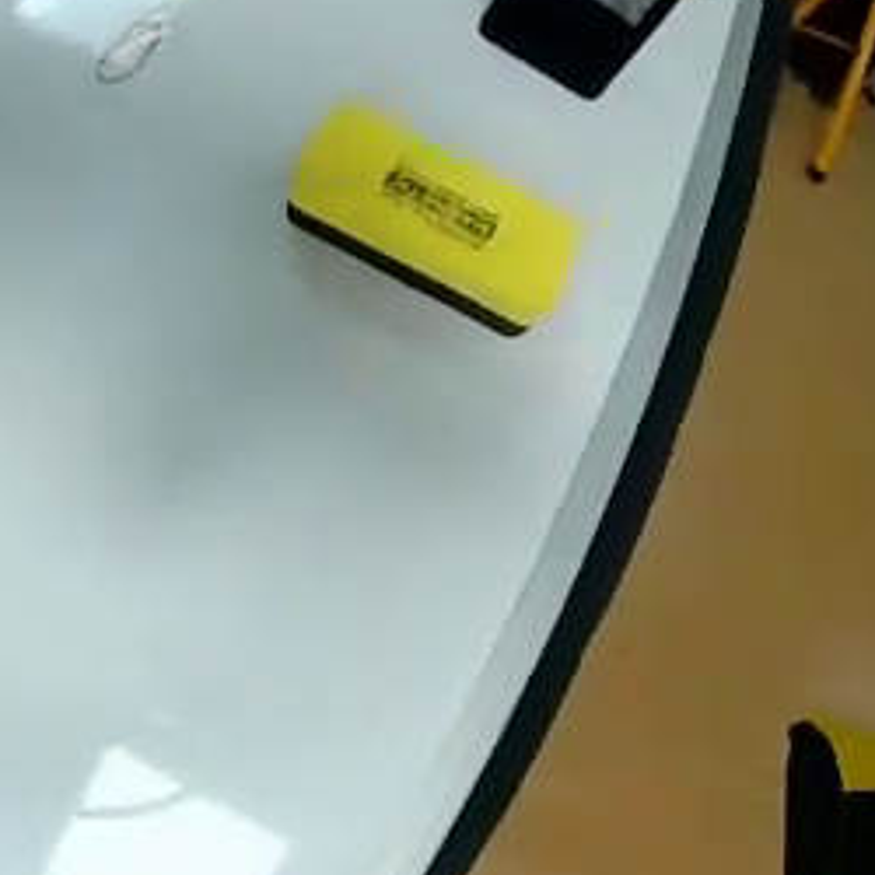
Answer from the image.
| the yellow eraser at (x=383, y=194) major axis length | 11.2cm. |
| depth at the yellow eraser at (x=383, y=194) | 26.8cm. |
